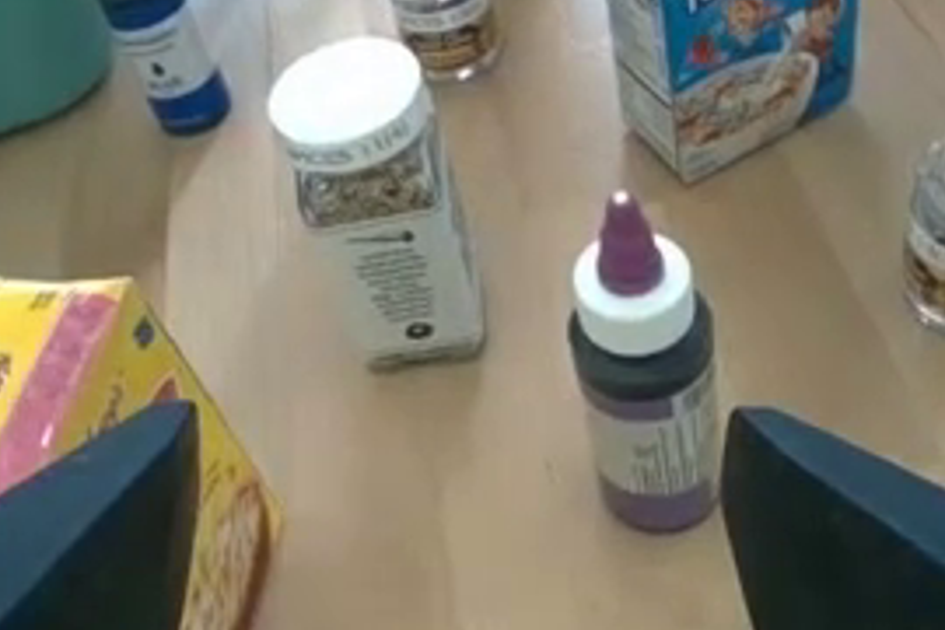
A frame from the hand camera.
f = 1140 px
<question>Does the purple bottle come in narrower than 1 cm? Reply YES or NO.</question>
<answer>NO</answer>
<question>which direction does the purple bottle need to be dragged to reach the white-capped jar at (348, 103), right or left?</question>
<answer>left</answer>
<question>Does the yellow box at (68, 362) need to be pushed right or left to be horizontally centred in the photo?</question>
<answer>right</answer>
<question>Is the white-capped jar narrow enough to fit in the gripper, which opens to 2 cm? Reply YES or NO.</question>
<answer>NO</answer>
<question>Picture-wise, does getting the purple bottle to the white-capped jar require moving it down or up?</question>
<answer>up</answer>
